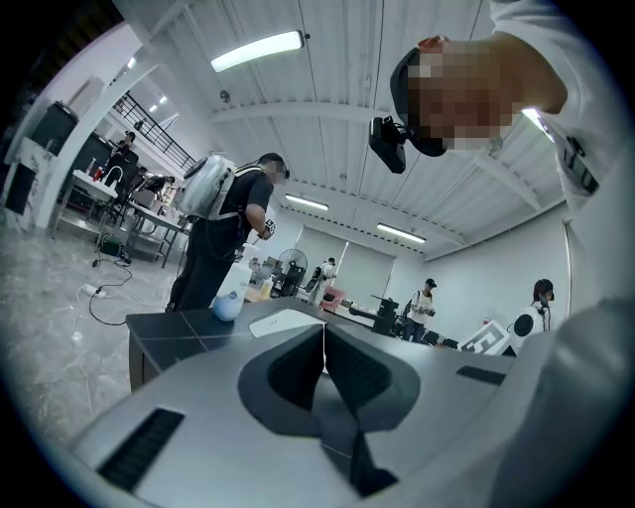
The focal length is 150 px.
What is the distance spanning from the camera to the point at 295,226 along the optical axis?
4.926m

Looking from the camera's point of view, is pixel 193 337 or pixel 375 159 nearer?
pixel 193 337

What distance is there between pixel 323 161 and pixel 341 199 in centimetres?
96.9

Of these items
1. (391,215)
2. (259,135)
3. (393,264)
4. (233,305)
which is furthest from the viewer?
(393,264)

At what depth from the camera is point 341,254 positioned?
4.653m

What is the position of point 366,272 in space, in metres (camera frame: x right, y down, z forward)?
(1.436, 0.624, 4.478)

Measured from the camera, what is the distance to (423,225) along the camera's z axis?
9.145 ft

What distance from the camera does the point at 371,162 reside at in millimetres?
2072

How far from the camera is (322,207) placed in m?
3.456

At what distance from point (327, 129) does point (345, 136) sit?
0.274 m

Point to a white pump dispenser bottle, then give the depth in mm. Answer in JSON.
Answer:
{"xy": [228, 298], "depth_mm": 268}

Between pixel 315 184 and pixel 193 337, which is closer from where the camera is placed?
pixel 193 337

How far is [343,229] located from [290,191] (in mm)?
1991

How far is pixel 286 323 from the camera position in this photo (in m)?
0.541

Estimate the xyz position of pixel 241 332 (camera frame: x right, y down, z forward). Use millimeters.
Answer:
(-176, 181, 289)

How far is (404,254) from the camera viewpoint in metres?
4.273

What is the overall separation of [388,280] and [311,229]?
294.5cm

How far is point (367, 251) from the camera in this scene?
453.1 centimetres
